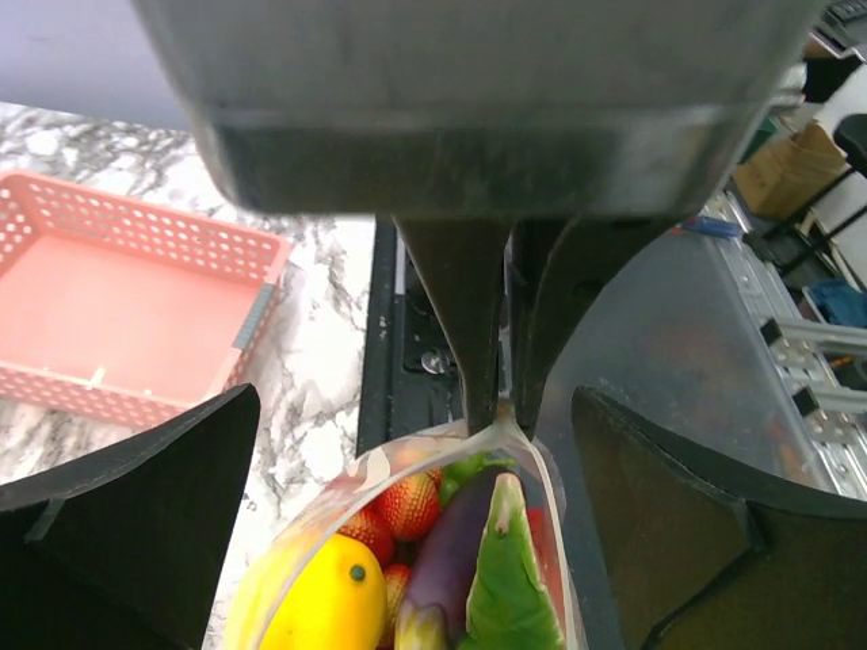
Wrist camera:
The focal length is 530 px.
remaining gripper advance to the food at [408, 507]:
2 centimeters.
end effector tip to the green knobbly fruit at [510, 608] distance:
10 centimeters.
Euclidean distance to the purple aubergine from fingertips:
12 centimeters.
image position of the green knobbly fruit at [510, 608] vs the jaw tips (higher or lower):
Lower.
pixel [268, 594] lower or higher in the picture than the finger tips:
Lower.
